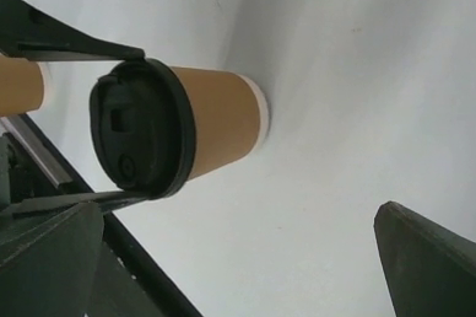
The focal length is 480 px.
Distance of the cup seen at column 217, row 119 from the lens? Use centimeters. 29.6 cm
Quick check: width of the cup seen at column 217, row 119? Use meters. 0.072 m
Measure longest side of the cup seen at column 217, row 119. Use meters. 0.120 m
